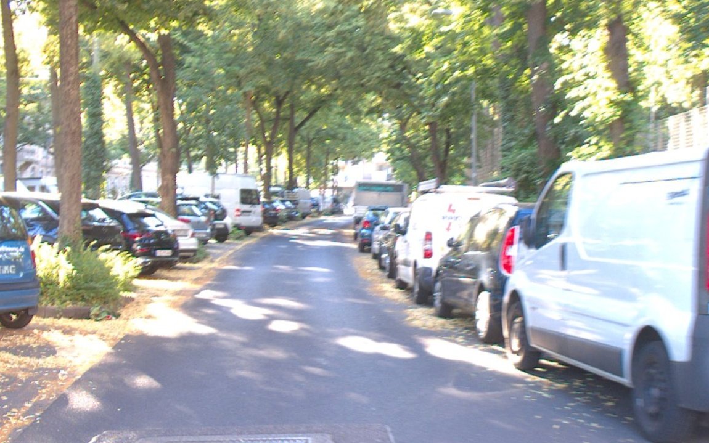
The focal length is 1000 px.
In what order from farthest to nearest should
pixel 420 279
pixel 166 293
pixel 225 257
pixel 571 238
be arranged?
pixel 225 257, pixel 166 293, pixel 420 279, pixel 571 238

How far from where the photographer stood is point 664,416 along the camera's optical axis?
678cm

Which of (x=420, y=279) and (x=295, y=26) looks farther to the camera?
(x=295, y=26)

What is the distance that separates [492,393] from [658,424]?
1.96 metres

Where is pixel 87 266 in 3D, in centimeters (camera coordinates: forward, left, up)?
(1503, 399, -64)

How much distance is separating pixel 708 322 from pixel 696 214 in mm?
702

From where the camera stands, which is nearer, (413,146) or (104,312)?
(104,312)

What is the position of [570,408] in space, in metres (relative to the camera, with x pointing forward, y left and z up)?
(8.00, -1.74, -1.43)

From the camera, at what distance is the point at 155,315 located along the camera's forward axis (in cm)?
1456

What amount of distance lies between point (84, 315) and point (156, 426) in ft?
19.9

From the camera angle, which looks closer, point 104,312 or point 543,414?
point 543,414

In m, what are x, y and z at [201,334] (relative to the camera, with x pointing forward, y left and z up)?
(12.63, 1.92, -1.35)

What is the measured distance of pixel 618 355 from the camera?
7384mm

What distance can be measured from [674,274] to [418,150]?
165ft

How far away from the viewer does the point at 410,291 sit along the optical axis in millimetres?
19156

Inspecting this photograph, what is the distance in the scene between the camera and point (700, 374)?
6.17 meters

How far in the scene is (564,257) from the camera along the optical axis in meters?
8.65

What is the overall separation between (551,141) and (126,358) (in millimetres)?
16294

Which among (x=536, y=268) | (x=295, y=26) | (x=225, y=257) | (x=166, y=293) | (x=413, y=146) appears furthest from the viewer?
(x=413, y=146)

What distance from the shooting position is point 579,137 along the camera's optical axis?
23.1 meters

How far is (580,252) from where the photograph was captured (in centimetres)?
821

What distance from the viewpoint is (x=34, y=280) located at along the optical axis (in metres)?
11.9

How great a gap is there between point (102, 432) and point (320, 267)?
61.1 ft
